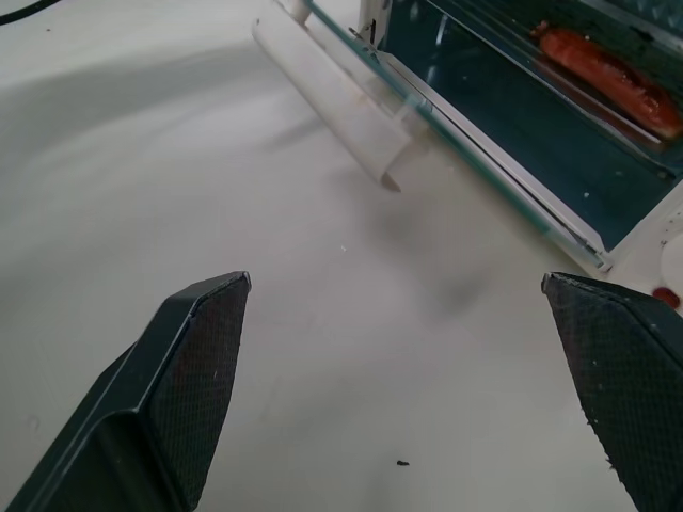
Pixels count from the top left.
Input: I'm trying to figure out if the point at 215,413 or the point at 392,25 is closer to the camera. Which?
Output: the point at 215,413
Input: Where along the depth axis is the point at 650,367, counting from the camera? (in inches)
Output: 2.6 in
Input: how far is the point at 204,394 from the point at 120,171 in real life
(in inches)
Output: 10.5 in
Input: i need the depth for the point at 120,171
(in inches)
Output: 11.5 in
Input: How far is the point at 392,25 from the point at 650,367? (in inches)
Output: 12.5 in
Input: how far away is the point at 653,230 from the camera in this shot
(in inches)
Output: 7.6 in
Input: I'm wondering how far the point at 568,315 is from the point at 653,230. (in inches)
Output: 5.5 in
